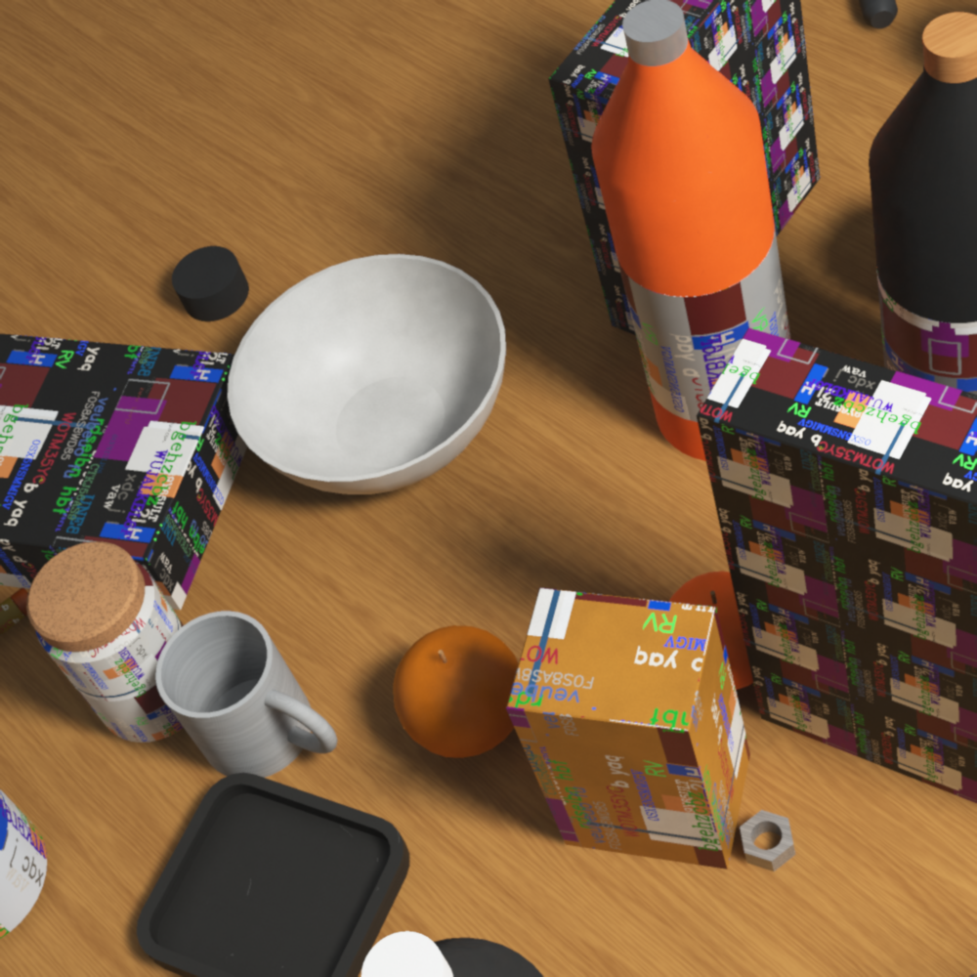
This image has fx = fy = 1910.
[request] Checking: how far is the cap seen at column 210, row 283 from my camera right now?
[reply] The depth is 1299 millimeters.
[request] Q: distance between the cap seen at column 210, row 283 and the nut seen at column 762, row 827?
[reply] About 546 millimeters.
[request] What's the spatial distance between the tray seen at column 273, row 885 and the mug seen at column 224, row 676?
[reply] Roughly 133 millimeters in a straight line.
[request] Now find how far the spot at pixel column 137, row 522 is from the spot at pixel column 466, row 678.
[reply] That's roughly 247 millimeters.
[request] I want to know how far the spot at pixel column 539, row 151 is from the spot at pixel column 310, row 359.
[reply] Approximately 235 millimeters.
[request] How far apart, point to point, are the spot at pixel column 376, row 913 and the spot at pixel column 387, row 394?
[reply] Straight line: 361 millimeters.
